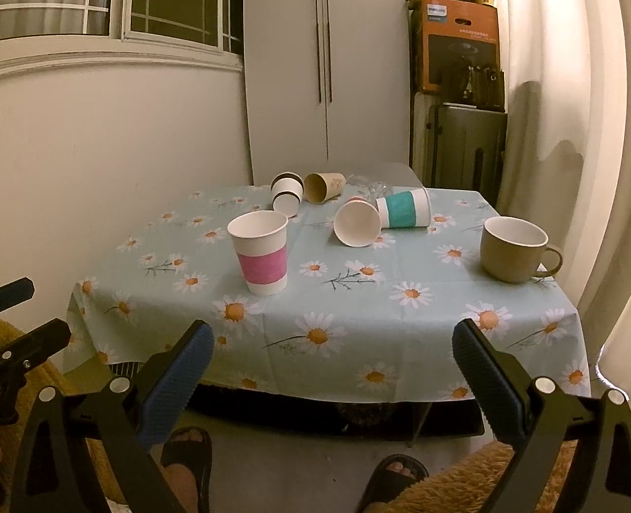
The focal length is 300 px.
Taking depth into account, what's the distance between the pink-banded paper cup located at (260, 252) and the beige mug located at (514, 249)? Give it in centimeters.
31.5
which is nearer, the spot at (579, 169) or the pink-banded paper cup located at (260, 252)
pink-banded paper cup located at (260, 252)
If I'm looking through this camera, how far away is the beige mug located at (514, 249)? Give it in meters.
0.317
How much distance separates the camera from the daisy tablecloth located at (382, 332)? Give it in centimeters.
32.2
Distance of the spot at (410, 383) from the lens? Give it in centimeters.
35.0
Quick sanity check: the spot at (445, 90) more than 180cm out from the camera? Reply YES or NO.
NO
